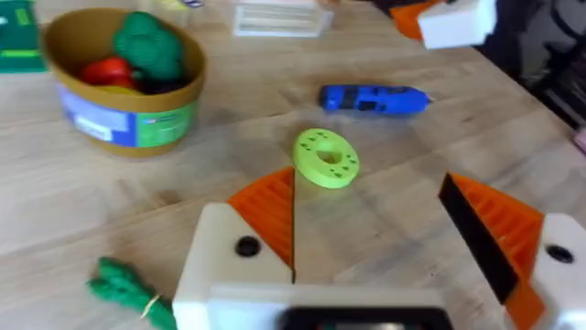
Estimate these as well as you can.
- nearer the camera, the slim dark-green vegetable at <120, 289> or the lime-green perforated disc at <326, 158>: the slim dark-green vegetable
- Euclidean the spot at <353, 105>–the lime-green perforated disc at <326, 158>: 12.2 cm
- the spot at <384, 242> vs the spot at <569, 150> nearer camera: the spot at <384, 242>
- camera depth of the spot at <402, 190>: 47.1 cm
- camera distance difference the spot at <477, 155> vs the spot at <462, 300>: 20.6 cm
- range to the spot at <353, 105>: 52.7 cm
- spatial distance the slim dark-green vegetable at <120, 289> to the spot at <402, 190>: 36.5 cm
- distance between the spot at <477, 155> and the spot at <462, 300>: 30.2 cm
